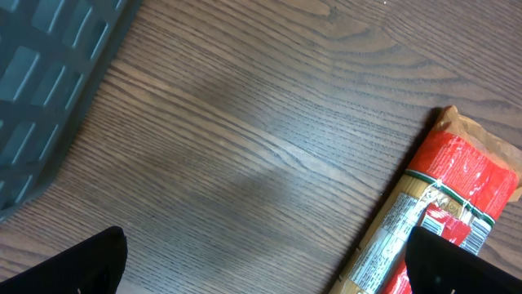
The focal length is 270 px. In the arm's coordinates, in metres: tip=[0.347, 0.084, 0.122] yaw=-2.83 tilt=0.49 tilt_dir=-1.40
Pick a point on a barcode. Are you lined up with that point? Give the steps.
Barcode: at (471, 244)
Going straight down, the gripper lands at: (249, 191)
Gap right in the picture ≈ 0.173 m
Gap up in the picture ≈ -0.037 m
Picture right, in the arm's axes = (cos(yaw), sin(yaw)) = (cos(-2.83), sin(-2.83)) = (-0.952, -0.307)
Picture up, in the arm's axes = (-sin(yaw), cos(yaw)) = (0.307, -0.952)
Move = gap right * picture right + gap up * picture up = 0.173 * (-0.952, -0.307) + (-0.037) * (0.307, -0.952) = (-0.176, -0.018) m
New position = tip + move = (0.347, 0.084) + (-0.176, -0.018) = (0.171, 0.066) m
Distance to move = sqrt((-0.176)^2 + (-0.018)^2) = 0.177 m
Lined up (within 0.02 m)? 0.177 >= 0.02, so no
